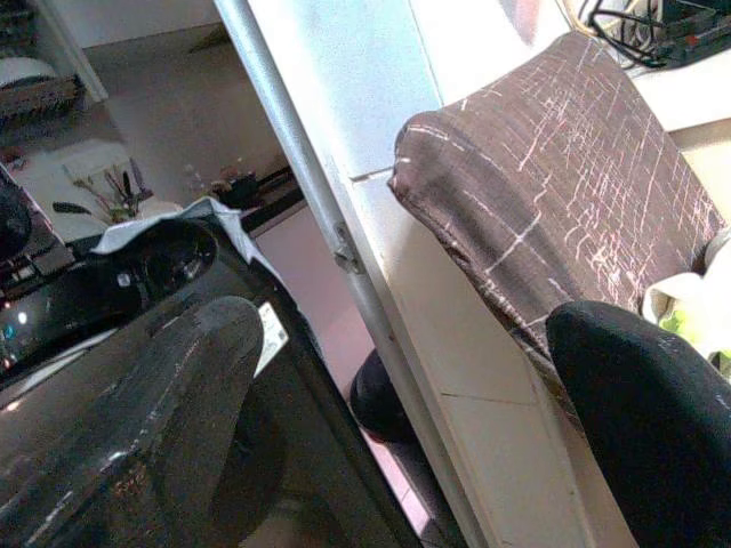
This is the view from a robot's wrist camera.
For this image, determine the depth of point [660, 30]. It's 23.5 inches away.
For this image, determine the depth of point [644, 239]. It's 13.1 inches away.
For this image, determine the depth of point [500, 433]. It's 20.2 inches away.
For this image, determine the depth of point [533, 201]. It's 9.8 inches away.
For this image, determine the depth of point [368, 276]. It's 19.0 inches away.
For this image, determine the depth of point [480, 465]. It's 22.2 inches away.
